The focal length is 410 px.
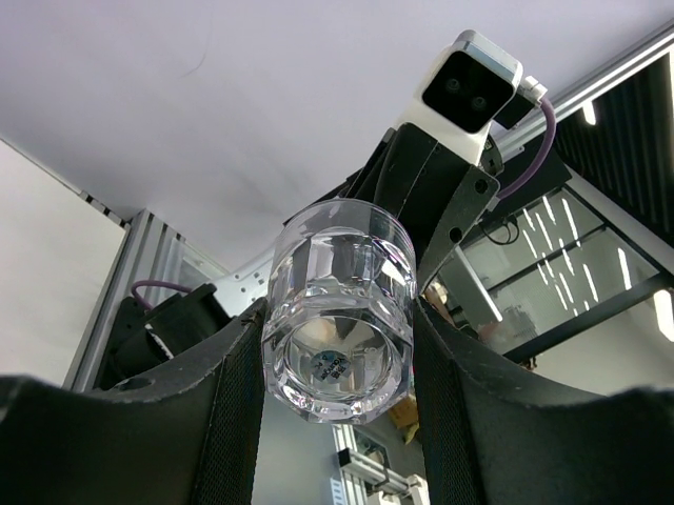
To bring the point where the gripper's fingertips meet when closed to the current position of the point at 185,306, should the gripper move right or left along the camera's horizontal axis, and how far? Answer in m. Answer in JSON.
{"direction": "left", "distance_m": 0.165}

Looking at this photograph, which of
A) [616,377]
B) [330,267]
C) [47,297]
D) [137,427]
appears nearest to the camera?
[137,427]

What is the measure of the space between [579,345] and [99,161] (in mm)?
4778

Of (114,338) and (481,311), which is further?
(481,311)

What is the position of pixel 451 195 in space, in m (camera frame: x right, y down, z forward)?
(0.061, -0.033, 0.231)

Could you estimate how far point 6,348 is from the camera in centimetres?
39.3

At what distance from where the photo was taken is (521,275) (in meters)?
4.753

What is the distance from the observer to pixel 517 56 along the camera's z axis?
67.1 cm

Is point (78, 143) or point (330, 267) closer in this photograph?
point (330, 267)

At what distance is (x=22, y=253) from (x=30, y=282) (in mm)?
40

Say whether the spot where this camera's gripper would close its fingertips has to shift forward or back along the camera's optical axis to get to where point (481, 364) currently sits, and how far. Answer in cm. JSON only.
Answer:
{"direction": "back", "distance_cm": 6.3}

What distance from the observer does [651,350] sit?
404.6 cm

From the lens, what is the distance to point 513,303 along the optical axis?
4675 millimetres

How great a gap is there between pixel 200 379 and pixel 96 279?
0.544 meters

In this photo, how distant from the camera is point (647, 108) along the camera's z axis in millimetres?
3289

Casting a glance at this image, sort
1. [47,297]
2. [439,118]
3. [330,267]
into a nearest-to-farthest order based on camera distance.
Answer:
[330,267] → [439,118] → [47,297]

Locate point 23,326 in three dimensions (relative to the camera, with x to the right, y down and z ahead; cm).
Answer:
(-32.8, 7.4, 41.9)

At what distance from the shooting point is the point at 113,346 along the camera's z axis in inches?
18.81

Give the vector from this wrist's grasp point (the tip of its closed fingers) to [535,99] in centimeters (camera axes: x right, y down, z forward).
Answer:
(11.0, -10.6, 8.2)

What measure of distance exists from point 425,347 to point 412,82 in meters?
0.635

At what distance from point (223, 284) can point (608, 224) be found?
506.9 cm

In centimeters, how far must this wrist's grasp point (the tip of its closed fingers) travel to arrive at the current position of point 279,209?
63.7

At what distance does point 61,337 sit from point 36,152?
316 mm

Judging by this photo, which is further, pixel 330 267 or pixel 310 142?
pixel 310 142

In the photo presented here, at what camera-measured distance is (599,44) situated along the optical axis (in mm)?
681

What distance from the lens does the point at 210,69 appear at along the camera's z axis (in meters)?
0.587

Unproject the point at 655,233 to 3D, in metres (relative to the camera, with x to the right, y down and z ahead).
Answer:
(3.224, -0.220, 4.209)
